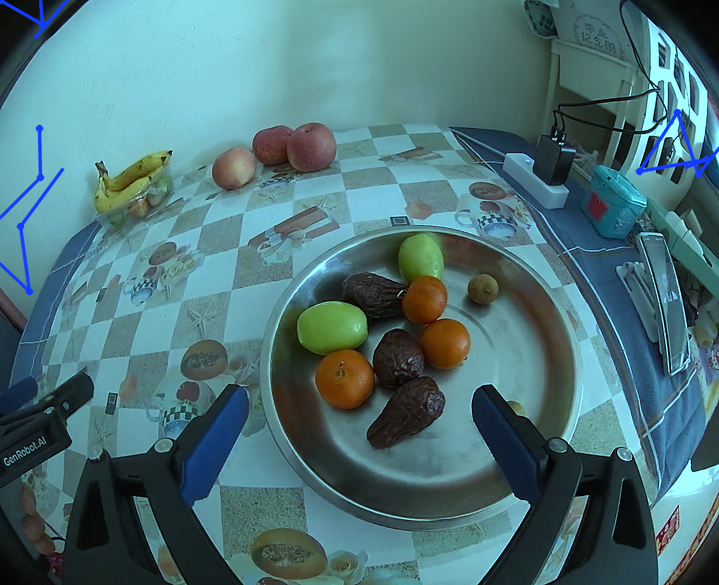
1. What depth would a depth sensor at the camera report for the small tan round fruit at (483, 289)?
Approx. 209 millimetres
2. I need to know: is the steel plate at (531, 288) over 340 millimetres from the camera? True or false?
False
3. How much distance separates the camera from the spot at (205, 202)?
Approx. 366 millimetres
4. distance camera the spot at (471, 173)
Approx. 331 millimetres
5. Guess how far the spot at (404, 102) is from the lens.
Approx. 428 millimetres
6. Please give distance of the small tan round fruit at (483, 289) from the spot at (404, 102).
Approx. 450 millimetres
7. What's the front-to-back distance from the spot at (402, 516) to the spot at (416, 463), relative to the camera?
Approx. 44 millimetres
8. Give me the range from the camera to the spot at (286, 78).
Approx. 364 millimetres
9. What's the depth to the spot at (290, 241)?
Approx. 287 millimetres
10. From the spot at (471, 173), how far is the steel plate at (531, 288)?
Approx. 218 millimetres
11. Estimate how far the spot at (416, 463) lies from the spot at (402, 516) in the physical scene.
Approx. 47 millimetres
